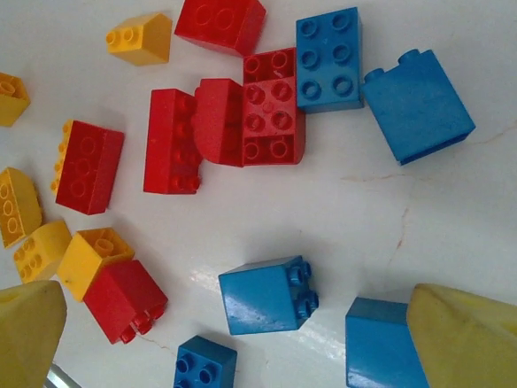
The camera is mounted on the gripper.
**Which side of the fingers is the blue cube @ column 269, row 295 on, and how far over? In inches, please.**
0.7in right

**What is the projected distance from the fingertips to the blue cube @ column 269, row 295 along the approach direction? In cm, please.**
5.9cm

